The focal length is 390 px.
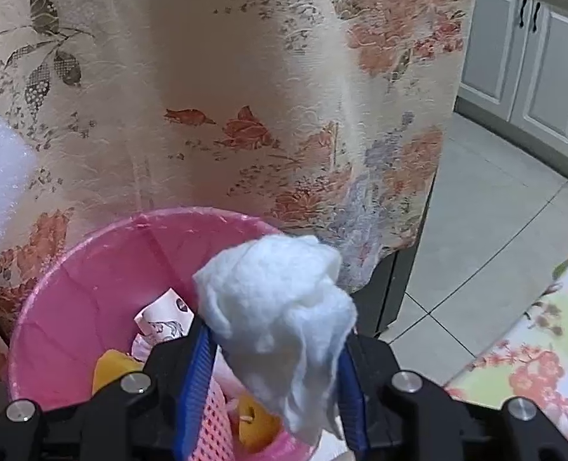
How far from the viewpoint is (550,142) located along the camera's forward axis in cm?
138.4

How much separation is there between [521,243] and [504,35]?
89.9 centimetres

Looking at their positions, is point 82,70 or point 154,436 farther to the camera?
point 82,70

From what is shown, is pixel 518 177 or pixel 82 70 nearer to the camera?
pixel 82 70

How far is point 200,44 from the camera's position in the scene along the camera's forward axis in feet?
0.882

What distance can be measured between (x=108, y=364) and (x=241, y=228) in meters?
0.171

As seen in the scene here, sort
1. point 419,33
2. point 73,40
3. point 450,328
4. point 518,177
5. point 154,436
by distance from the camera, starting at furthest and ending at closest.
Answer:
point 518,177
point 450,328
point 419,33
point 73,40
point 154,436

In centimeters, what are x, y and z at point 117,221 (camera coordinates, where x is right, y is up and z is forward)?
(-14.2, 0.7, 31.5)

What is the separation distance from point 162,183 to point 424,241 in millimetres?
1045

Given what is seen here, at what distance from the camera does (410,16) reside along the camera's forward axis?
36.6 centimetres

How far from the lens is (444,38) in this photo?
418 mm

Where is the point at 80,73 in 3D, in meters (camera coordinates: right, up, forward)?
(-0.151, 0.115, 0.245)

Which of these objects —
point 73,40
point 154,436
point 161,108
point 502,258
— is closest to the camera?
point 154,436

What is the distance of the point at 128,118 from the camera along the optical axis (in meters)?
0.290

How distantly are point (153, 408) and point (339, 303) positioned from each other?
52mm

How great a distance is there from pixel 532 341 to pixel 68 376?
0.408 m

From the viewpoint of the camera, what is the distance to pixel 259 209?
38.3cm

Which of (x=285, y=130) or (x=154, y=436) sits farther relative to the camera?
(x=285, y=130)

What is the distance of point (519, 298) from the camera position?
3.357 feet

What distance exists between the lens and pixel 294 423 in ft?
0.332

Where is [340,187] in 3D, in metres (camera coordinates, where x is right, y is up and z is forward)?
(0.059, 0.045, 0.407)

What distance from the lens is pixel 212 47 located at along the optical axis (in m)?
0.271

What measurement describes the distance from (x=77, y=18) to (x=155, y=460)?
0.904 ft
